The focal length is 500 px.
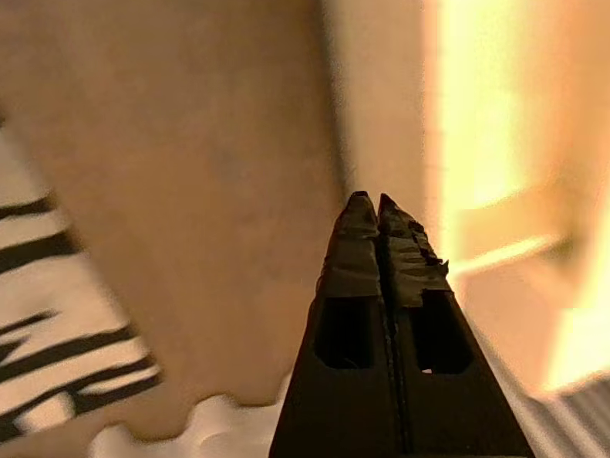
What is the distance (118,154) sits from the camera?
2.114 ft

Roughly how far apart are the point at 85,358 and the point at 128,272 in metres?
0.177

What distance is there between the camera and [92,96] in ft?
1.964

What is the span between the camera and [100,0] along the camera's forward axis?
1.802ft

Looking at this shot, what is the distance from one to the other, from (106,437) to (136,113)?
598mm

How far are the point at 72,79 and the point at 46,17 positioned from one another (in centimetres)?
6.7

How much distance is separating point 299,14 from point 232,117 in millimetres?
155

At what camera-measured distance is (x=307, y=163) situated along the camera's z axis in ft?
2.412

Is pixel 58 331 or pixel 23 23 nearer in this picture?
pixel 23 23

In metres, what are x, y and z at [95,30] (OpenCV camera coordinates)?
(-0.232, -0.219, 0.563)

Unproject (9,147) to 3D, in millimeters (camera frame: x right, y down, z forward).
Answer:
(-348, -96, 600)

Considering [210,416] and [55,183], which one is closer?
[55,183]

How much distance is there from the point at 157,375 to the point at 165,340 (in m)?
0.079

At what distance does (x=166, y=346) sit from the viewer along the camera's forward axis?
83.9 centimetres

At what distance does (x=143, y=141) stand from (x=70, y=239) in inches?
6.80

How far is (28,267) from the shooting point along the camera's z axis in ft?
2.249

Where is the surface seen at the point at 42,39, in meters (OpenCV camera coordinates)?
(-0.284, -0.205, 0.552)

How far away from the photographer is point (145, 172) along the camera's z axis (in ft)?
2.196

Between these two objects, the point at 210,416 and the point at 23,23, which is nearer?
the point at 23,23

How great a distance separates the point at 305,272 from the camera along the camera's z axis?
84.3 cm

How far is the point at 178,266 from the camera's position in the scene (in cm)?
76.3
